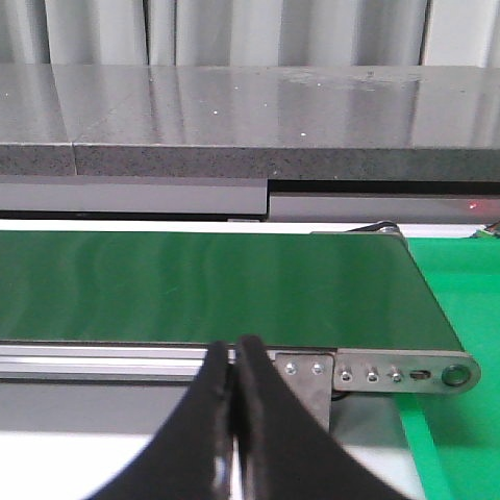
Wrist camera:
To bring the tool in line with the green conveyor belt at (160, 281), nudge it left.
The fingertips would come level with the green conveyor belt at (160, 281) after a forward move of 236 mm.
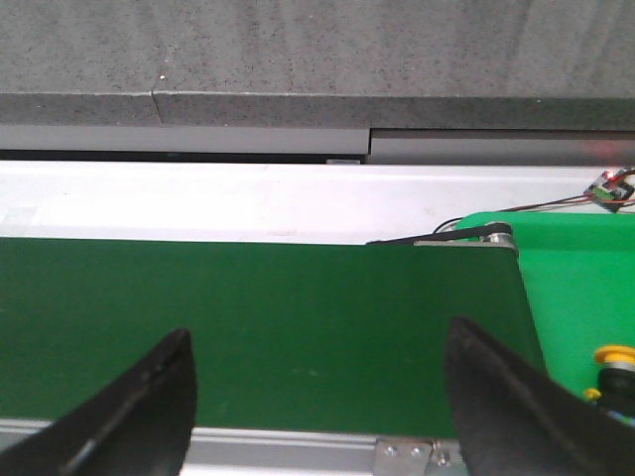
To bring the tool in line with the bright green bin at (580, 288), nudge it right.
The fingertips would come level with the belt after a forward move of 197 mm.
